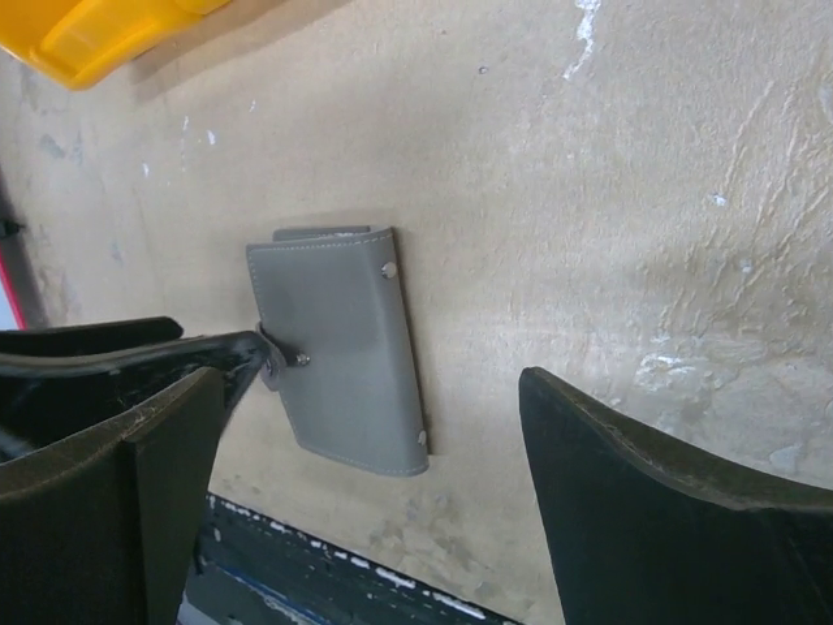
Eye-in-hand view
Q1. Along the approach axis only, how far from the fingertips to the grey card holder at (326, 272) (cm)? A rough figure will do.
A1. 8 centimeters.

